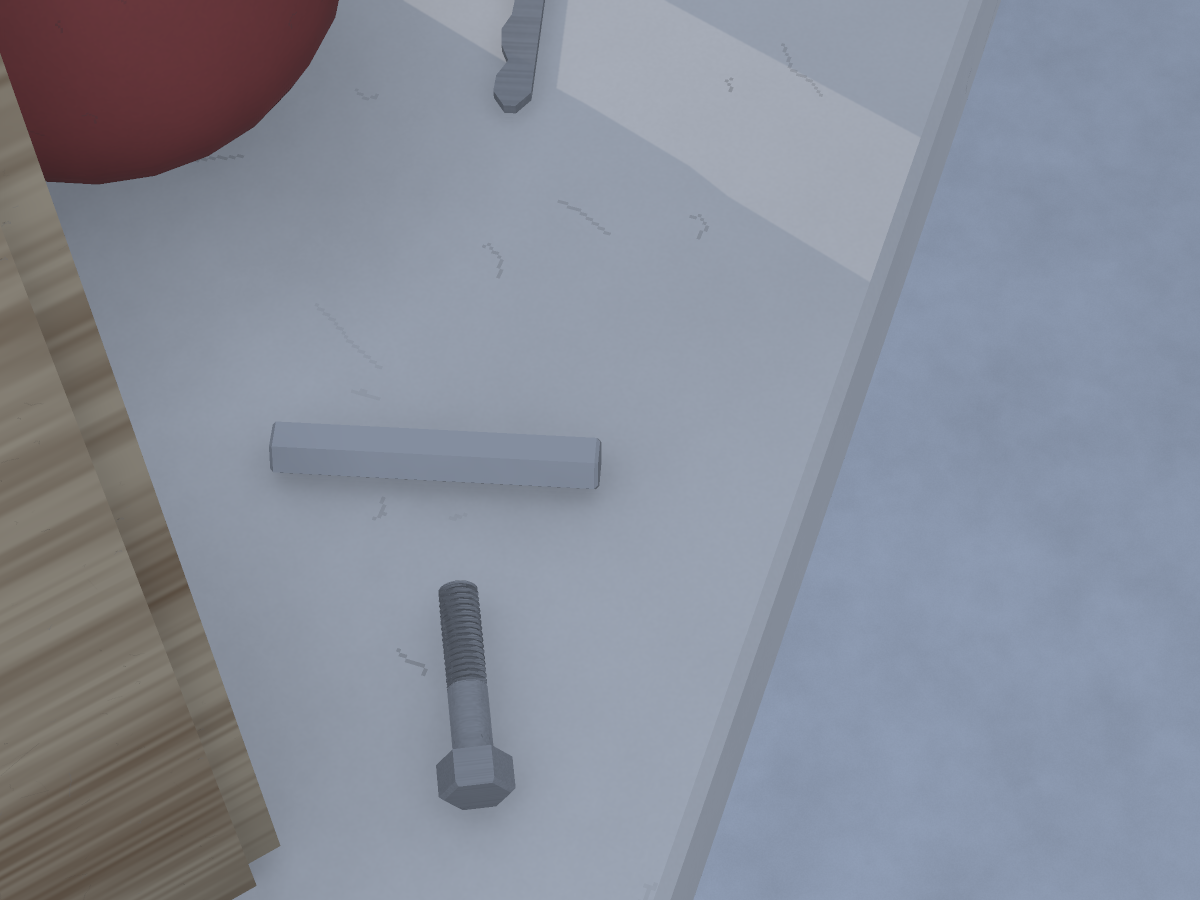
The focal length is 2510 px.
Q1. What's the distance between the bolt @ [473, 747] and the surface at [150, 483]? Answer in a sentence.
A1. The straight-line distance between the bolt @ [473, 747] and the surface at [150, 483] is 0.095 metres.

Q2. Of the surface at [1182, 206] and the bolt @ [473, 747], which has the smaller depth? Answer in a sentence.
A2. The surface at [1182, 206] and the bolt @ [473, 747] differ in depth, and the closer of them is the bolt @ [473, 747].

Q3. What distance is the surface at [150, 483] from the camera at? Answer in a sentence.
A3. The camera sees the surface at [150, 483] at a depth of 0.266 metres.

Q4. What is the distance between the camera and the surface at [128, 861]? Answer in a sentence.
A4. The distance between the lens and the surface at [128, 861] is 0.322 metres.

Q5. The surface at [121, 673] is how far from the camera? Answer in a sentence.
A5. The camera is separated from the surface at [121, 673] by 0.285 metres.

